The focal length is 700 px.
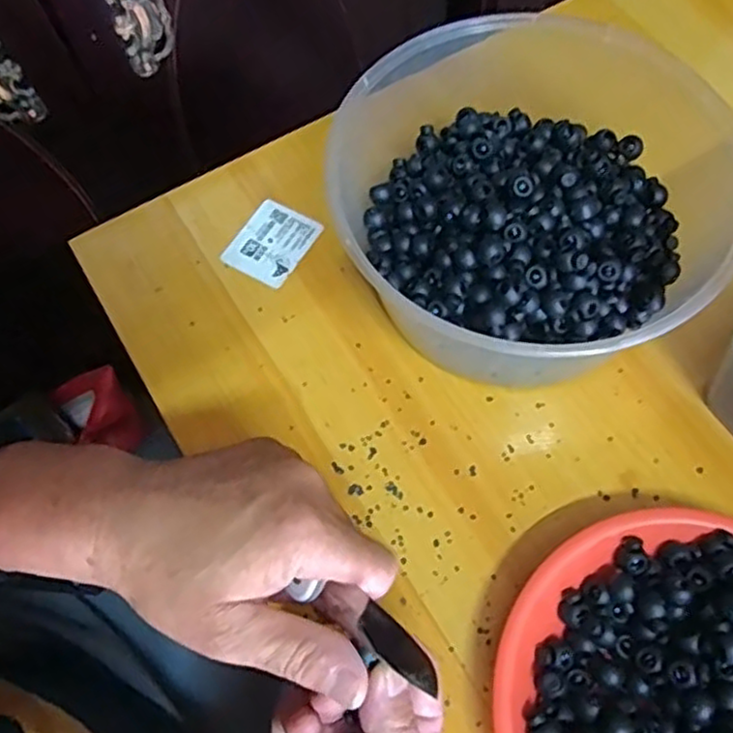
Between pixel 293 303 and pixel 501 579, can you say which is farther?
pixel 293 303

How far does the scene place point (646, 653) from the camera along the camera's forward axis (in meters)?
0.35

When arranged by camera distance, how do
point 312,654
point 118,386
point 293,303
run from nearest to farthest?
point 312,654 < point 293,303 < point 118,386

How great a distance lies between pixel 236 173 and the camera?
51.0 centimetres

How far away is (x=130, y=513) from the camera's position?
28.8cm

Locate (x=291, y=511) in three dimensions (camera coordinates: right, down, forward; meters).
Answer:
(-0.031, 0.059, 0.283)

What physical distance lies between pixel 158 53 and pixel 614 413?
0.44 meters

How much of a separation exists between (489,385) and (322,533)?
185 mm

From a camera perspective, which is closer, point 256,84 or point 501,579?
point 501,579

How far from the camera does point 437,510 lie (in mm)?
404

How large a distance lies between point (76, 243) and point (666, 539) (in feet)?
1.39

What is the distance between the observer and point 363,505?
0.41 meters

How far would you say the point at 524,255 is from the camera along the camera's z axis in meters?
0.40

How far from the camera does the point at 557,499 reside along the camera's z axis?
401 mm

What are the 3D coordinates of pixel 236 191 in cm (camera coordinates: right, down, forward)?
(-9.2, -12.4, 50.4)

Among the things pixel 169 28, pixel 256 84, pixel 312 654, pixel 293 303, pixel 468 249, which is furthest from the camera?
pixel 256 84

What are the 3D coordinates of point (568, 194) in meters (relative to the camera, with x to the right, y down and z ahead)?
(0.121, -0.103, 0.417)

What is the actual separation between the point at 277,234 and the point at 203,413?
0.453 feet

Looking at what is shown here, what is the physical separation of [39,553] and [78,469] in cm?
3.7

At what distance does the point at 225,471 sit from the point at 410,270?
179 millimetres

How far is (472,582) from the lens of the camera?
0.39 metres

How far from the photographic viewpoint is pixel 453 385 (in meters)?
0.43

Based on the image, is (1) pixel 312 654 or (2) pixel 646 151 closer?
(1) pixel 312 654
